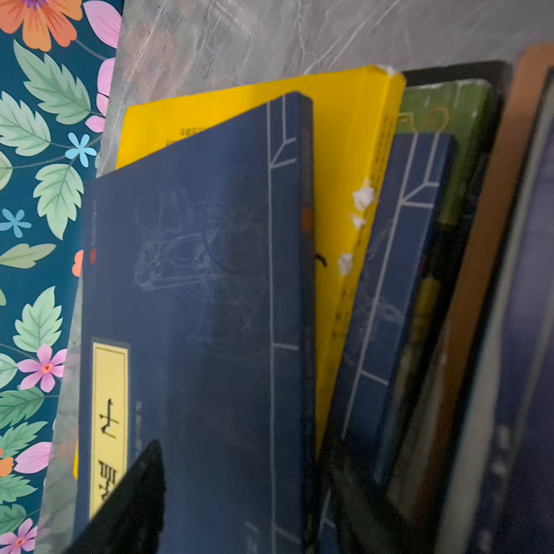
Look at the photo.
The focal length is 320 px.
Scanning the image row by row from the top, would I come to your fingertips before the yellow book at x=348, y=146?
no
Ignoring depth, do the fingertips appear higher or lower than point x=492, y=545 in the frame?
higher
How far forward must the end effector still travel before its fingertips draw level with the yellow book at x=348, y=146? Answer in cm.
3.4
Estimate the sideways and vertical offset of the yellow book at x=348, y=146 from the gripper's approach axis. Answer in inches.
1.2 right and 3.1 up
